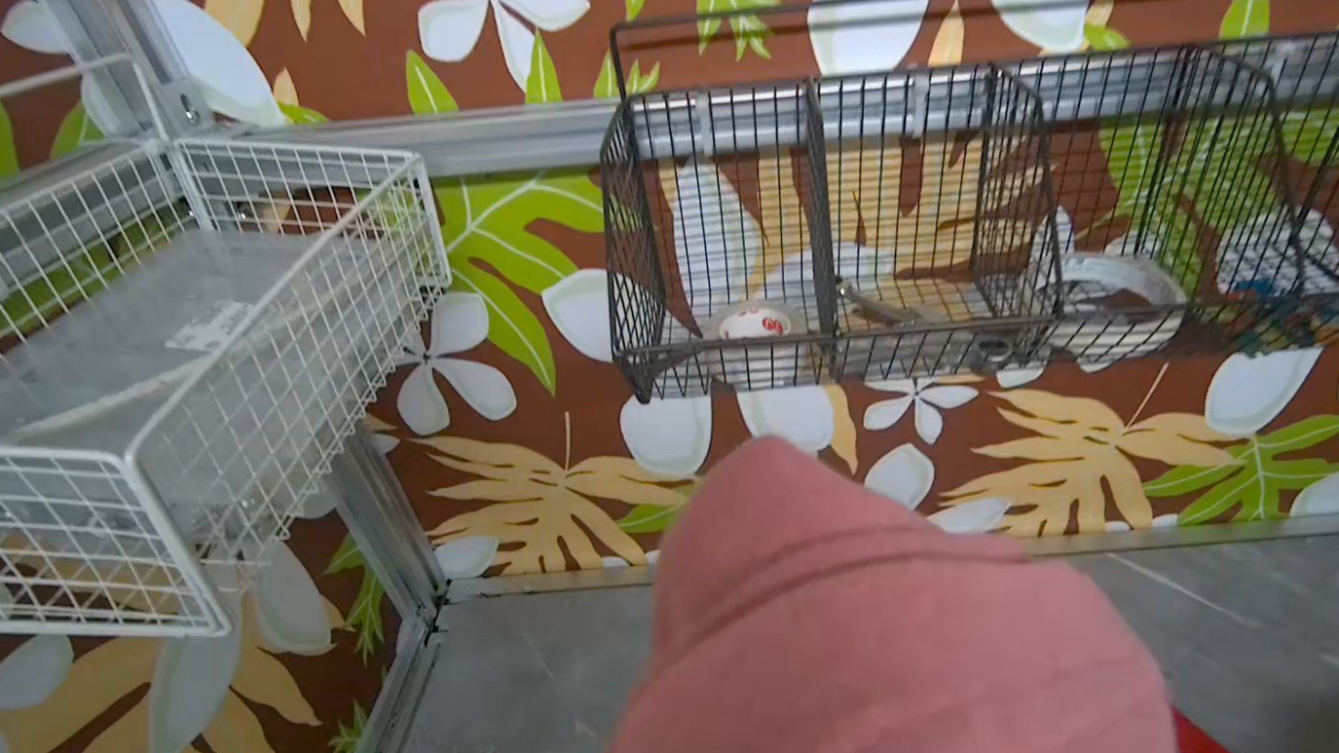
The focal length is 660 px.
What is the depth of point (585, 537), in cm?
64.9
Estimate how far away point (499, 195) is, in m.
0.450
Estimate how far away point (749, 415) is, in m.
0.569
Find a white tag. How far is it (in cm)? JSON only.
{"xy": [198, 329], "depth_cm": 30.6}
